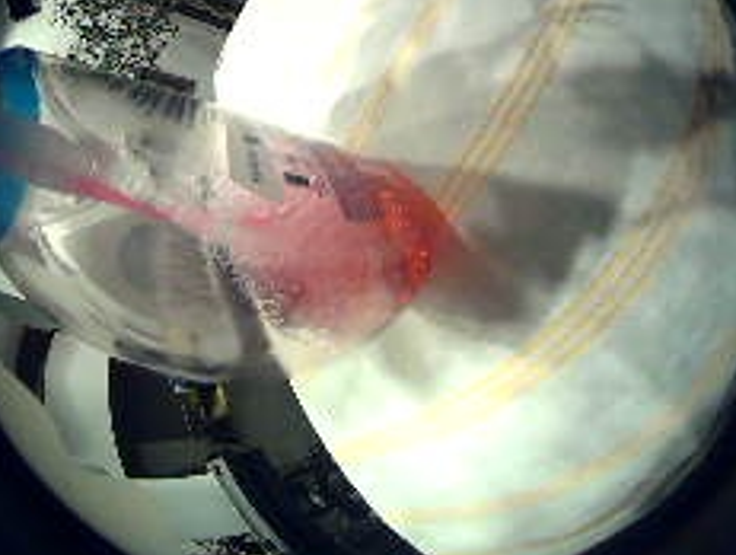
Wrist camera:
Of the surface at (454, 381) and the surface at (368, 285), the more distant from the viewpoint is the surface at (454, 381).
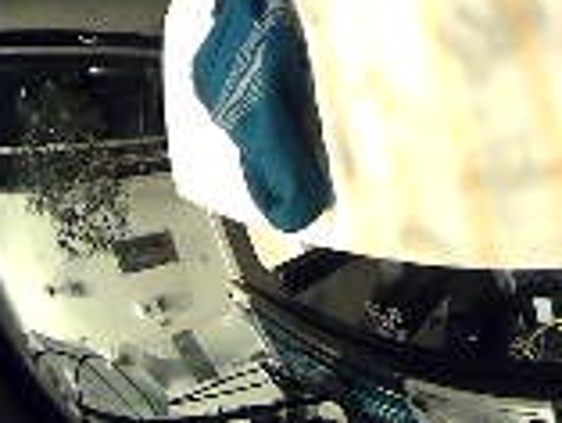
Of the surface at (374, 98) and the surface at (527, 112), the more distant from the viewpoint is the surface at (374, 98).
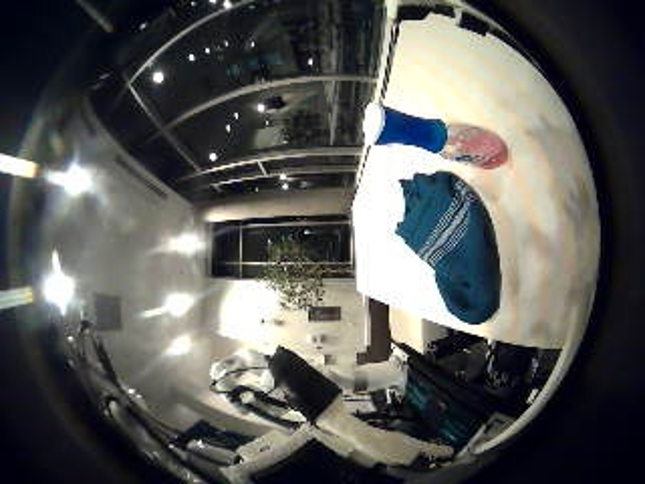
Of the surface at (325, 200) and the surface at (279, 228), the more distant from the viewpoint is the surface at (279, 228).
